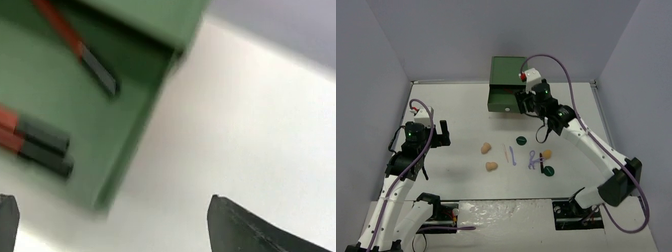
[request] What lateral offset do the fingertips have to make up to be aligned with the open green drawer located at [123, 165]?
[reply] right: 0.008 m
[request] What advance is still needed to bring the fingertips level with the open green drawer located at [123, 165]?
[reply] 0.089 m
